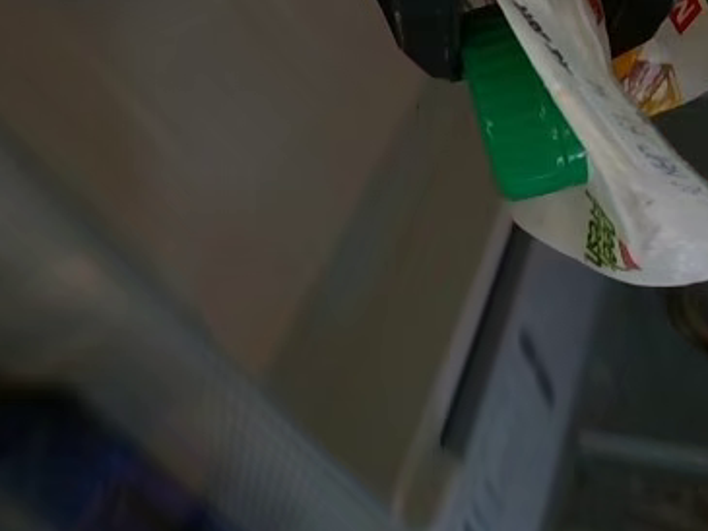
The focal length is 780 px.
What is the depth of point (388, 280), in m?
0.303
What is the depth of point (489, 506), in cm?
33.7
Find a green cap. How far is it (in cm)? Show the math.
Location: (518, 123)
Edges: (485, 8), (550, 193)
Apparent size = √((550 - 485)² + (193 - 8)²) = 196 px
Real size ≈ 2.4 cm
Distance = focal length × real size / apparent size = 780 × 2.4 / 196 = 9.6 cm
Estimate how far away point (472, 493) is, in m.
0.321
